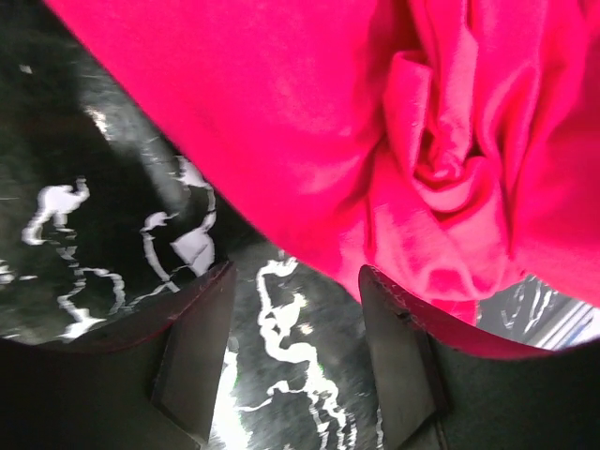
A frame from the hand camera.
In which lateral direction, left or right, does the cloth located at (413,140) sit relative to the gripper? right
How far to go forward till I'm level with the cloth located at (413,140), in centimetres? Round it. roughly 4 centimetres
